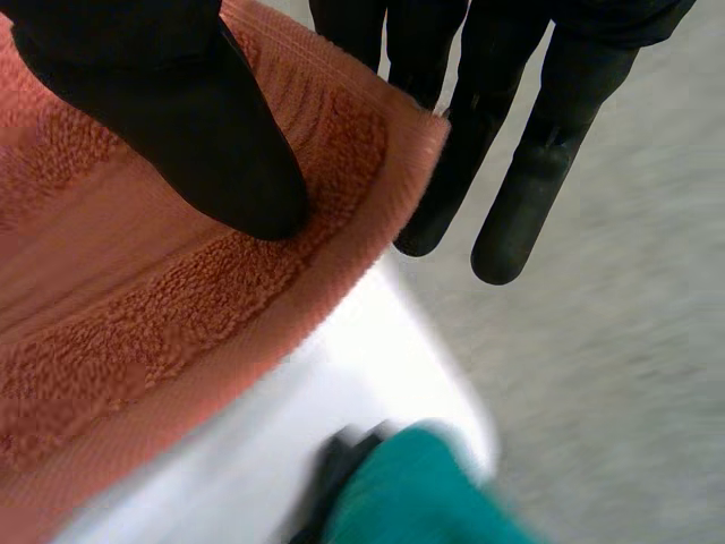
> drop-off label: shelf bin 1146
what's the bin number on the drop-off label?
bin 1146
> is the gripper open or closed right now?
it's closed on the edge of the towel.
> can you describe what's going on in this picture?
a black robotic hand is holding the edge of an orange-red terry towel, with its thumb on the near side and its fingers behind. below it there's a blurry white surface with a rounded corner, plus something teal and black at the bottom. the background is a plain, out-of-focus grey.
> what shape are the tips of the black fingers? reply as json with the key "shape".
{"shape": "rounded"}
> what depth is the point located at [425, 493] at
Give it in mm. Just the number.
235
